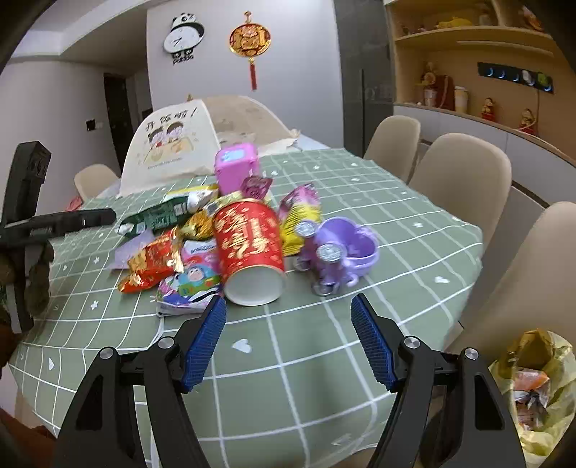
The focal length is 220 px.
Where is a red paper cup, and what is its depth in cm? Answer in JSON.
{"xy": [248, 245], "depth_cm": 17.1}
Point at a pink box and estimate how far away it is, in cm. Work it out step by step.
Position in the image: (236, 166)
Edges: (214, 173), (259, 163)
Apparent size = √((259 − 214)² + (173 − 163)²) = 46 px
Real size ≈ 7.3 cm
Depth = focal length × real size / apparent size = 220 × 7.3 / 46 = 34.9 cm
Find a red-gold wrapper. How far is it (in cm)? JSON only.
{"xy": [151, 263], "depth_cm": 20.8}
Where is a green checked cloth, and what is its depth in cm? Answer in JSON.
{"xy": [288, 360], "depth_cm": 14.4}
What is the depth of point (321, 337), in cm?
15.8
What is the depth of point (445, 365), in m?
0.061
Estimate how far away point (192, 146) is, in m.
0.512
